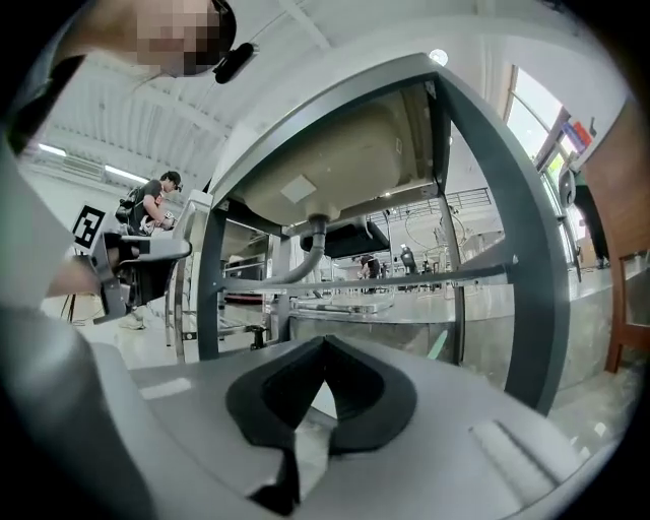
[request] What distance is the grey drain hose from the camera at? [m]
[reply] 0.382 metres.
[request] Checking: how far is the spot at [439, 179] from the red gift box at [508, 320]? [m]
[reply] Not found.
[request] What's the depth of the spot at [375, 182] in this frame? [m]
[reply] 0.329 metres.
